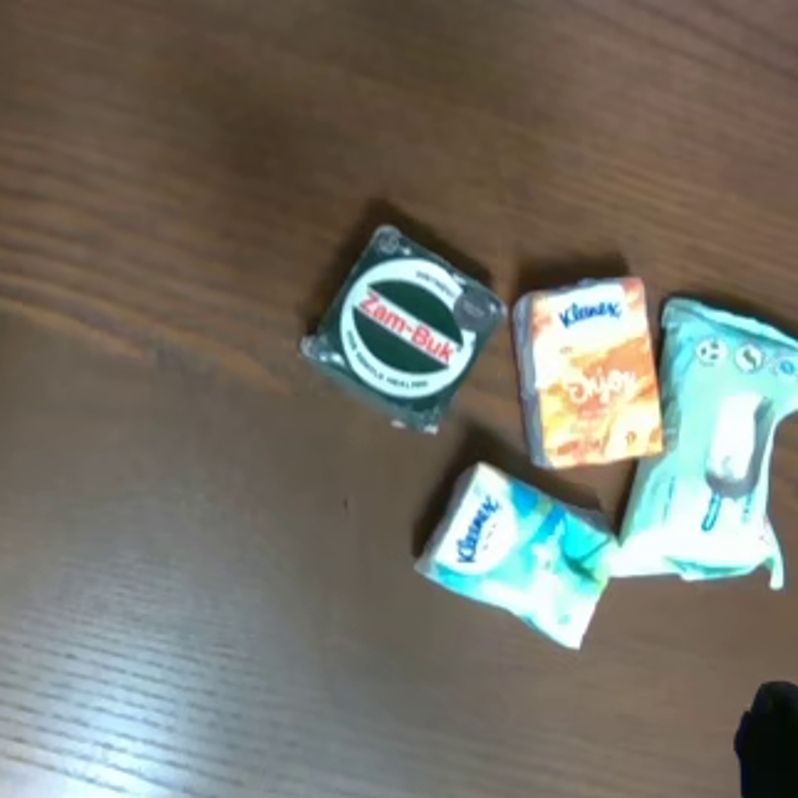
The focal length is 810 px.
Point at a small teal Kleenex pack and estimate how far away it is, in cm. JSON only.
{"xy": [519, 548], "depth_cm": 32.2}
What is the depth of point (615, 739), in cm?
36.4
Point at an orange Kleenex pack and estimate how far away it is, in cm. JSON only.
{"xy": [583, 343], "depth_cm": 32.8}
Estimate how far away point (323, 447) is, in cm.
34.4
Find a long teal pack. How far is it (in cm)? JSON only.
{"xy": [744, 372], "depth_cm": 33.5}
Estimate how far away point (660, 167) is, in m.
0.363
